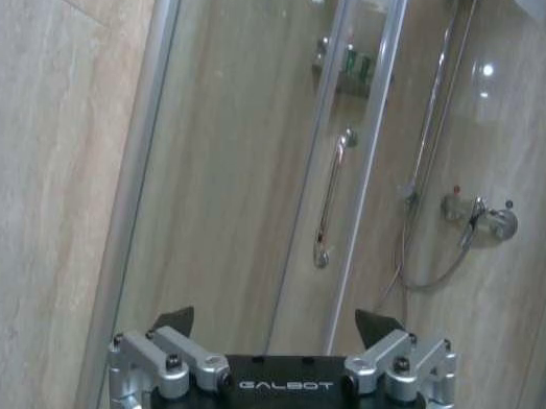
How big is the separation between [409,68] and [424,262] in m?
0.498

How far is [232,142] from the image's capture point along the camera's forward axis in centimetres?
54.9

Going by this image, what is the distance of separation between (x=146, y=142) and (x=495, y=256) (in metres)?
0.996

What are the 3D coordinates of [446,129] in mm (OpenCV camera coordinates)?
(560, -181, 1126)

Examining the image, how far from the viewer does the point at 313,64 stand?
0.495 metres

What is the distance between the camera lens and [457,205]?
3.521 ft

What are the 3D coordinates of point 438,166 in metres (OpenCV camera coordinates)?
(0.537, -0.093, 1.126)

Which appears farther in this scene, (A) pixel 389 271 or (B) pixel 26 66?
(A) pixel 389 271

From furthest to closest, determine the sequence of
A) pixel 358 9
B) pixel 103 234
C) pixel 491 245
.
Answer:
pixel 491 245, pixel 103 234, pixel 358 9

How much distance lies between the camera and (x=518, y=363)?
976 mm

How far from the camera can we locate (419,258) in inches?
44.35

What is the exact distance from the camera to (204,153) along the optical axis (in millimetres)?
577

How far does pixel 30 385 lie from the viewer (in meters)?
0.583

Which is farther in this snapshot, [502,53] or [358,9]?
[502,53]

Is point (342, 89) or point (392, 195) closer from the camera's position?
point (342, 89)

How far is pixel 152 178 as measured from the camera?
0.632m

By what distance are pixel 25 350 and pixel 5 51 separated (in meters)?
0.366

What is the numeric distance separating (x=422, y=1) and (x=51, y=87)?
1.151 meters

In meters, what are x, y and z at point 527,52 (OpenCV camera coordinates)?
(0.755, -0.338, 1.041)

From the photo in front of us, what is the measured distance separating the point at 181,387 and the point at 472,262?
1131 millimetres

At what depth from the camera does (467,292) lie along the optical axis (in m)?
1.052

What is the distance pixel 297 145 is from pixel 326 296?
165mm

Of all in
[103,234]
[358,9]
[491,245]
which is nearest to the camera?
[358,9]
